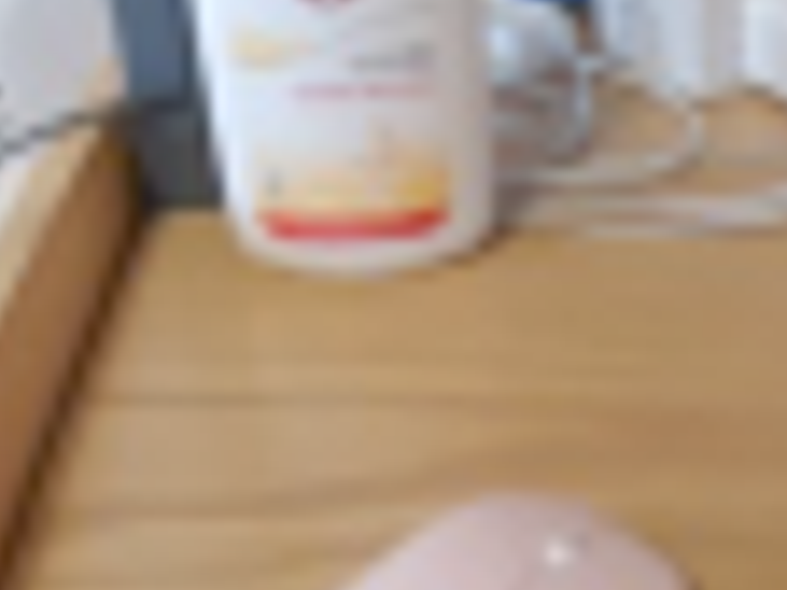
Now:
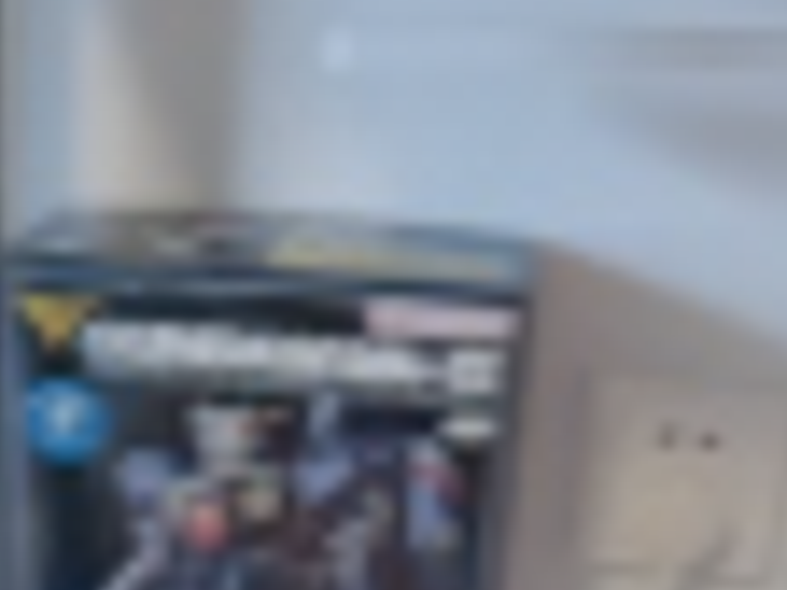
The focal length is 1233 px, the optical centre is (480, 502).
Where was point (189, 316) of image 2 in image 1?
out of view
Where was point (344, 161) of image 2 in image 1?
out of view
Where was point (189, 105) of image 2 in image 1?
out of view
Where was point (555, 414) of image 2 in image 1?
out of view
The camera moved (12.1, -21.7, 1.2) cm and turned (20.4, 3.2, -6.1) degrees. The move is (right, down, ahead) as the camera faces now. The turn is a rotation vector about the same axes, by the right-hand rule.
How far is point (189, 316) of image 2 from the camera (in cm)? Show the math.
Match in image 1: out of view, so can't triangulate
Estimated depth ≈ 42.9 cm
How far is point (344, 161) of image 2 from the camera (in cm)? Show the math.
Match in image 1: out of view, so can't triangulate
Estimated depth ≈ 48.6 cm
